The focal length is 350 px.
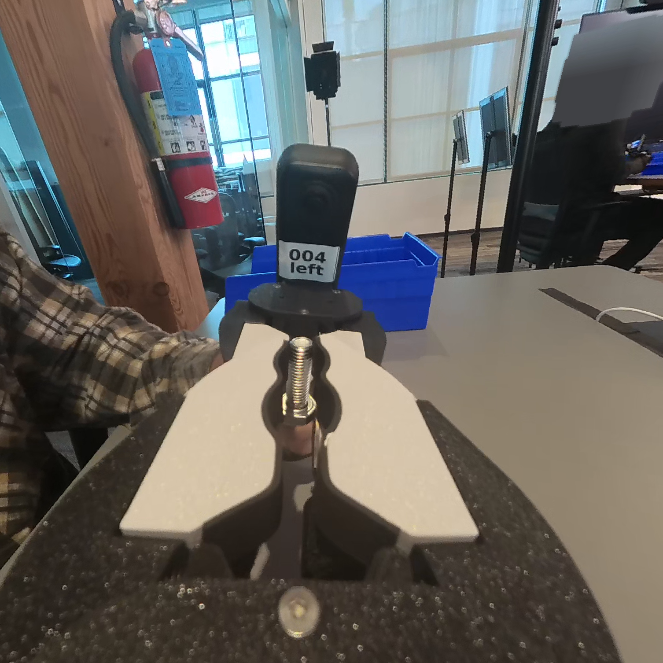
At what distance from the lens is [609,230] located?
6.935ft

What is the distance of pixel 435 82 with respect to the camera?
4516mm

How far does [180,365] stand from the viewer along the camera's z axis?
1.029 feet

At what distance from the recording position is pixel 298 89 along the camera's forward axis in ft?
13.514

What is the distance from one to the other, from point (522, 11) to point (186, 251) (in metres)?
5.194

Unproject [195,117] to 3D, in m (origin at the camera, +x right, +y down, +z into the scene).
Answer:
(-0.262, -0.395, 0.689)

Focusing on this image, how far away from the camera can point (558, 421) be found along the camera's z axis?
32.3 centimetres

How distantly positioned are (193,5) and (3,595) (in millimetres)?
5213

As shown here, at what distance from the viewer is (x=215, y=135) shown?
437.3 cm

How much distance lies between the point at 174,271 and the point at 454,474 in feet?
2.677

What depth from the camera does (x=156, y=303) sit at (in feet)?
2.495

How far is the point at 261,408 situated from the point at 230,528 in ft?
0.106

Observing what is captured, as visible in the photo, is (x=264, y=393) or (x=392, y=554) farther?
(x=264, y=393)

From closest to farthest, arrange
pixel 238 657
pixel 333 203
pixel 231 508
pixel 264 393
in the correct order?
pixel 238 657
pixel 231 508
pixel 264 393
pixel 333 203

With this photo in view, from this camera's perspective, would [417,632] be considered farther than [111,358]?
No

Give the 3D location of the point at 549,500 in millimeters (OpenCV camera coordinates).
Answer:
(146, 117, 245)

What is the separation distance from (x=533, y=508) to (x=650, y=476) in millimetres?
277

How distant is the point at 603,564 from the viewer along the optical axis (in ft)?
0.669

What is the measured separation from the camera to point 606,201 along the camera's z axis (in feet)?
6.632

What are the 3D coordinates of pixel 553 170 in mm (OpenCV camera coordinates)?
(1152, -830, 2095)

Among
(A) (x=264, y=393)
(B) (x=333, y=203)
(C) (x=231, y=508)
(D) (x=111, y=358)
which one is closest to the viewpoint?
(C) (x=231, y=508)
